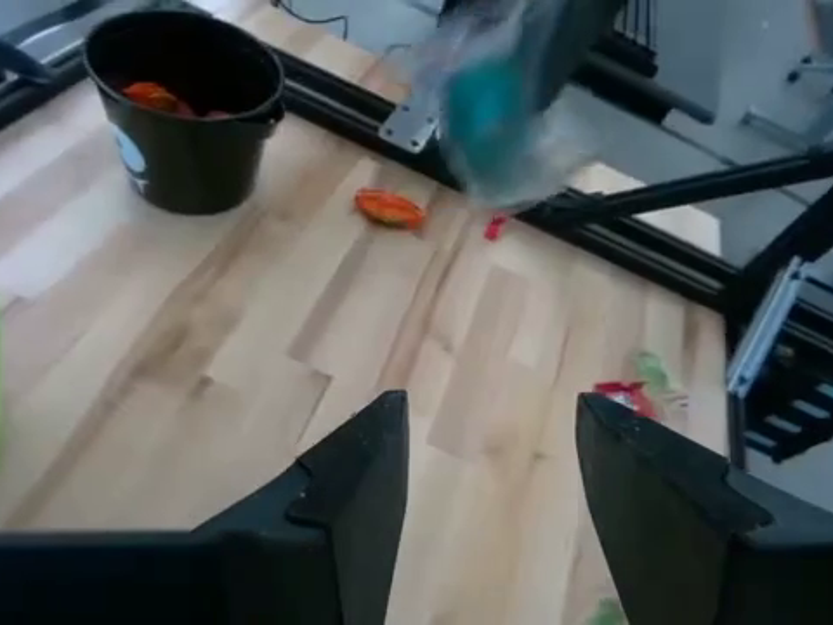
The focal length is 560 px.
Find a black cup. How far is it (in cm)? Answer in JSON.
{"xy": [183, 51], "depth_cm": 49.3}
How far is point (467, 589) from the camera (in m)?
0.384
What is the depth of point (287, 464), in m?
0.398
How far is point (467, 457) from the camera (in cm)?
44.2
